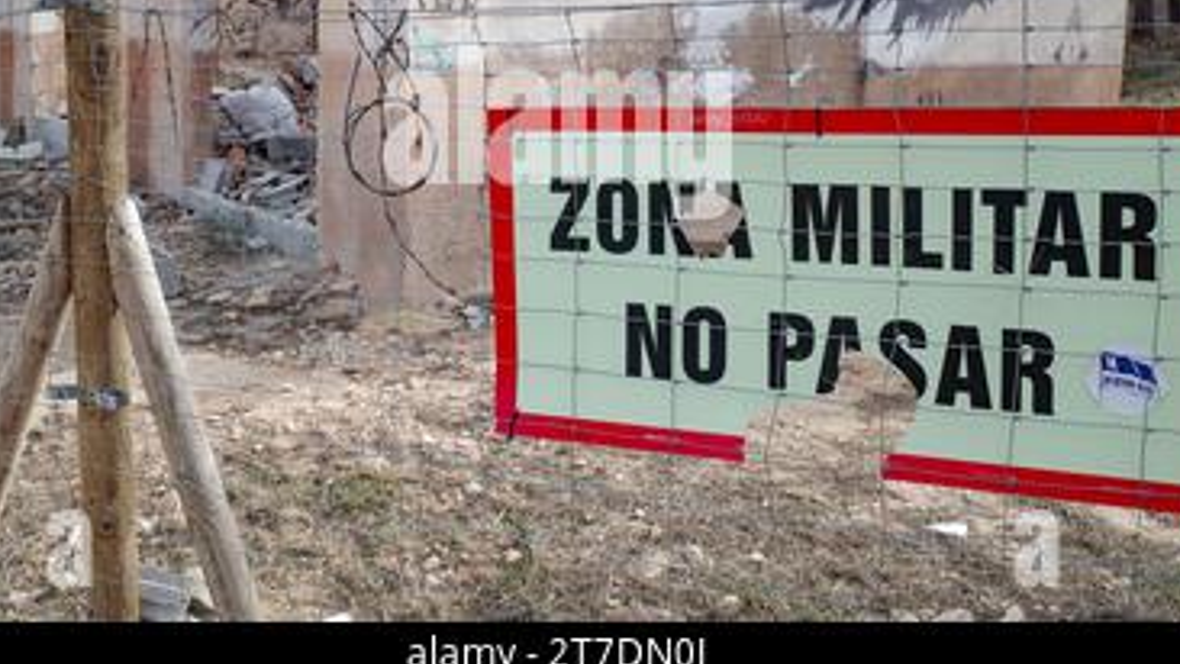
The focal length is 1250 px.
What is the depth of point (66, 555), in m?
3.916
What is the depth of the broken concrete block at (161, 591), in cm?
326.2
